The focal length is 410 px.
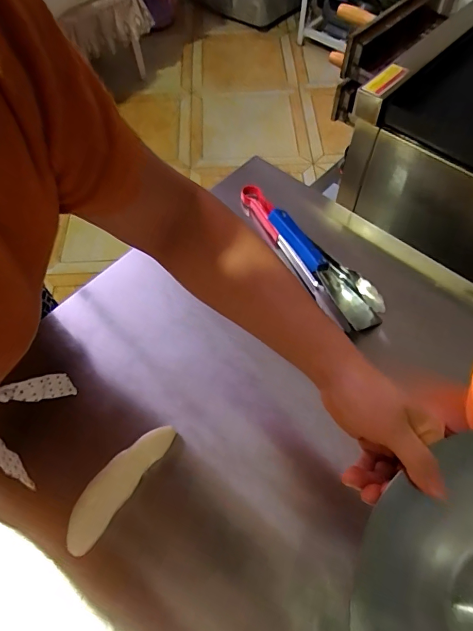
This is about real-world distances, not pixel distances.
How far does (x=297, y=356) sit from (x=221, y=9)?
98.97 inches

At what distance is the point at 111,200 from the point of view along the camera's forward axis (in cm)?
33.8

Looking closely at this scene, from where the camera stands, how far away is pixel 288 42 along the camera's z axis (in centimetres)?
215.3

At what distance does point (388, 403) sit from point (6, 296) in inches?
11.23

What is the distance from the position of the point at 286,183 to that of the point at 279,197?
3.9cm

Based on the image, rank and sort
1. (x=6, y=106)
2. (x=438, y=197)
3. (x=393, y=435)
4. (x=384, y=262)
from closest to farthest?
(x=6, y=106) → (x=393, y=435) → (x=438, y=197) → (x=384, y=262)

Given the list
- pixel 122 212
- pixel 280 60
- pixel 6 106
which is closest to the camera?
pixel 6 106

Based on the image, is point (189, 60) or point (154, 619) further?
point (189, 60)

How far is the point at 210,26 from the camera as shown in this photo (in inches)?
86.21

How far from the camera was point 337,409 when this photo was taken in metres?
0.339

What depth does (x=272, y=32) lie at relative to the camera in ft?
7.182

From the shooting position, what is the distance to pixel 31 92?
8.60 inches

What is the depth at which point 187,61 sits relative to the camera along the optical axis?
2.167 meters

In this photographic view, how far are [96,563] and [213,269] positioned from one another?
600 millimetres

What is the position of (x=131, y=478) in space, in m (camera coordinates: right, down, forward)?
(-0.117, 0.181, 0.457)

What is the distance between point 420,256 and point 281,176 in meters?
0.272

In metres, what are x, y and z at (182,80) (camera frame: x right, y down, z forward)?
(-0.281, -1.217, 2.119)

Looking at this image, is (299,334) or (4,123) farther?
(299,334)

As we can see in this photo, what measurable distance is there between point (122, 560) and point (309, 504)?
0.357 m

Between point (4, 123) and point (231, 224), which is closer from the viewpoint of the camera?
point (4, 123)

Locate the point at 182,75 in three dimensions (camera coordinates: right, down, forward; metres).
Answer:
(-0.282, -1.246, 2.123)

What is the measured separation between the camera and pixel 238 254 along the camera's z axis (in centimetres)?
36.7

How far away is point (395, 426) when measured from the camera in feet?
0.977
